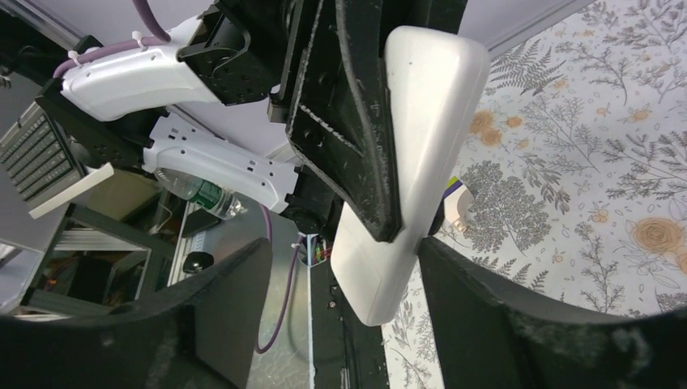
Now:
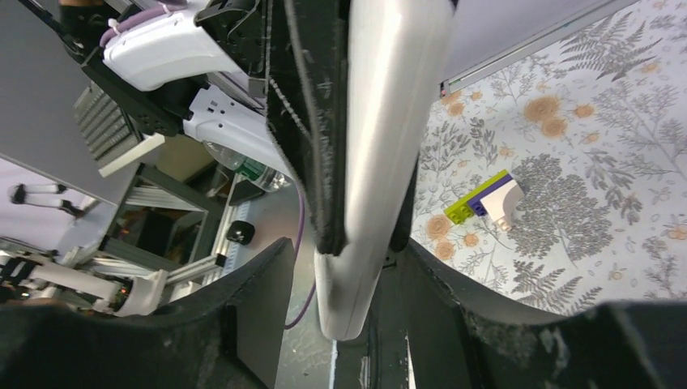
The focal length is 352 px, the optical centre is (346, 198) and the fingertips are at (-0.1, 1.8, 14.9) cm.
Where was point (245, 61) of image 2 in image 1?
[227, 93]
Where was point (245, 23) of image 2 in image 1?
[235, 61]
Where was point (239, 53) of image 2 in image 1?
[222, 86]
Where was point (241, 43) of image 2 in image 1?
[225, 77]
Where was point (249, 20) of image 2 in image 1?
[239, 58]
